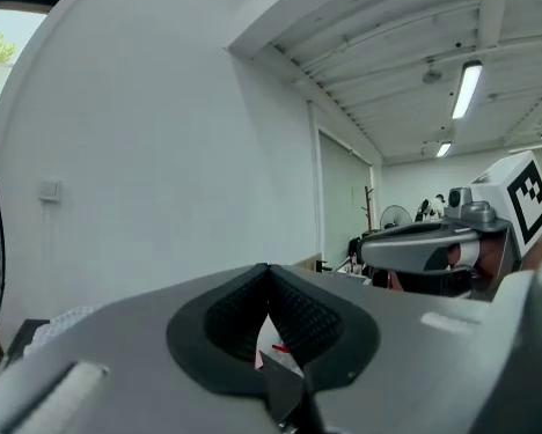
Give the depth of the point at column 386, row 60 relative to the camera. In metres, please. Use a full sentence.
In this image, the depth of the point at column 386, row 60 is roughly 1.105 metres.

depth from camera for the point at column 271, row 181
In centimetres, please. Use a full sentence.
From the lens, the point at column 271, row 181 is about 122.8 centimetres away.

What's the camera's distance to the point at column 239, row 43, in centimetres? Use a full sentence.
Relative to the camera, the point at column 239, row 43 sits at a depth of 82.5 centimetres.

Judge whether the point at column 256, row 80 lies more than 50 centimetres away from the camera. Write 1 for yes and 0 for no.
1

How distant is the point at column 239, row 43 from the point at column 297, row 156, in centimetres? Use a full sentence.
The distance from the point at column 297, row 156 to the point at column 239, row 43 is 102.8 centimetres.

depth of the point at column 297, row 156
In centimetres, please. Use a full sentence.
The camera is separated from the point at column 297, row 156 by 147.7 centimetres.

